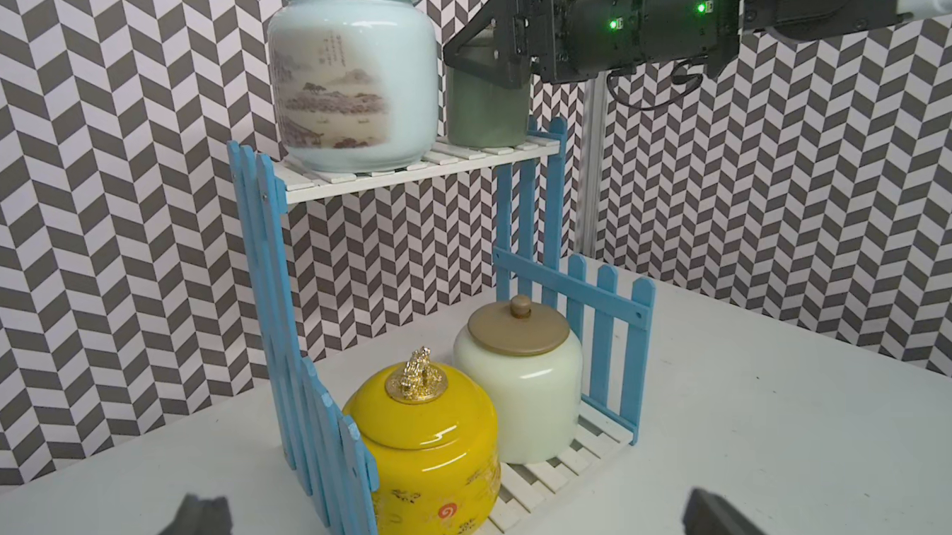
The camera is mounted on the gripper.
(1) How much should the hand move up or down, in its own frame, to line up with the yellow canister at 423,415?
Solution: down 18.6 centimetres
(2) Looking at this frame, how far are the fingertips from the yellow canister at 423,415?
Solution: 27.5 centimetres
